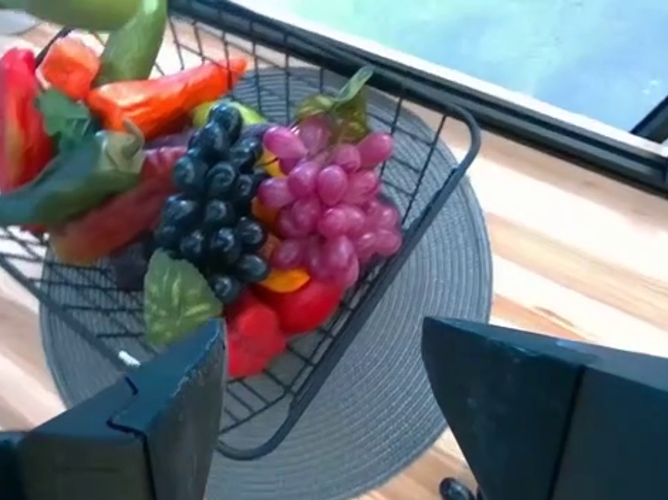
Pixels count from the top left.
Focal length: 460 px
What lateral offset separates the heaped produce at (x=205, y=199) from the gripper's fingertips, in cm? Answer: My estimate is 5 cm left.
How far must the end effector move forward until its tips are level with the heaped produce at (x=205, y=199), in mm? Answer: Roughly 153 mm.
